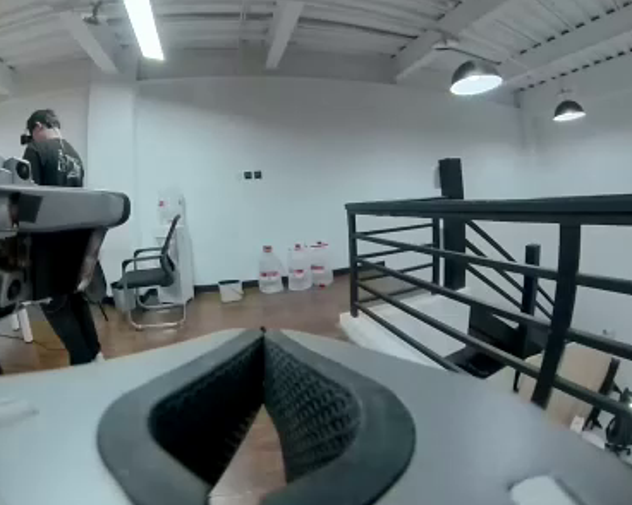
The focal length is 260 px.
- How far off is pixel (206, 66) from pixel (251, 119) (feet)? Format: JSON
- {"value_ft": 2.7}
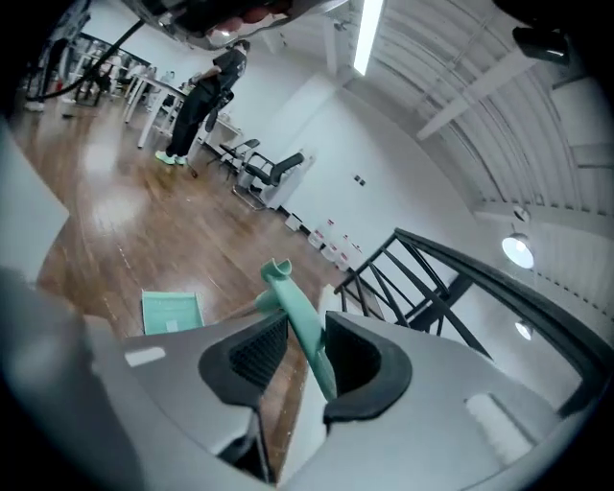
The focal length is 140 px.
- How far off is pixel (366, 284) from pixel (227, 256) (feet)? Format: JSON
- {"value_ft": 7.9}
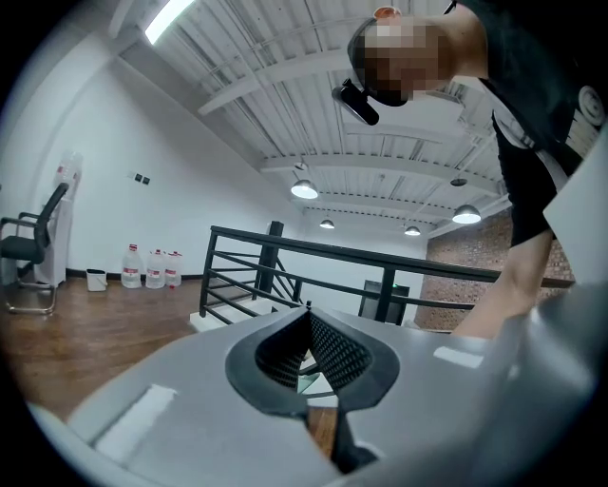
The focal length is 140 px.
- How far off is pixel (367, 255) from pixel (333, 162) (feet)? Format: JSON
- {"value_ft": 7.9}
